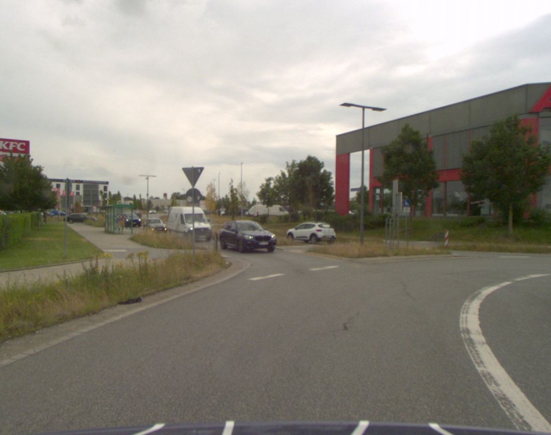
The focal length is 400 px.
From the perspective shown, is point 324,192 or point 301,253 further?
point 324,192

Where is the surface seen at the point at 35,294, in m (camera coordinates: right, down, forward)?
(-4.86, 1.55, 7.44)

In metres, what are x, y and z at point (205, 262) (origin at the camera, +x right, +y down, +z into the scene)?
(-2.66, 1.67, 14.33)

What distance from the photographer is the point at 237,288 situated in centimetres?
942

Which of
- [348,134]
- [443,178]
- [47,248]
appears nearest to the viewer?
[47,248]

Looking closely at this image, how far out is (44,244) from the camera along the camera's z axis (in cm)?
2033

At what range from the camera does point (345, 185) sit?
173ft

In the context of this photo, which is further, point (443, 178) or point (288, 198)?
point (288, 198)

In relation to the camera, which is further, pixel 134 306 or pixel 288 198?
pixel 288 198

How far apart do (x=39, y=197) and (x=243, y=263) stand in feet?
79.4

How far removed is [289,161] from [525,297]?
140ft

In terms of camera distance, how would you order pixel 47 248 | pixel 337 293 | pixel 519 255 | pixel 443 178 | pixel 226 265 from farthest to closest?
pixel 443 178 > pixel 519 255 > pixel 47 248 > pixel 226 265 > pixel 337 293

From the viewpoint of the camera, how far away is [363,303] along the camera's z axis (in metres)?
7.94

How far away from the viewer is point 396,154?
35.4 meters

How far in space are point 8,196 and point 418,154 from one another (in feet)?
110

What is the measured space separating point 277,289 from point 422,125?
37.9 metres

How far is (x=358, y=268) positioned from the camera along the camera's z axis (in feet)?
45.7

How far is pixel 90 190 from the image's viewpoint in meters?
61.7

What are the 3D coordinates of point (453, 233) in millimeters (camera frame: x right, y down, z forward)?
(12800, 1234, 31045)

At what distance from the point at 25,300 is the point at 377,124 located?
149ft

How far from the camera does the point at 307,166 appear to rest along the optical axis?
44.5m

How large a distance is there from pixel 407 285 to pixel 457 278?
85.1 inches

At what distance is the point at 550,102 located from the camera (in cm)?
3359
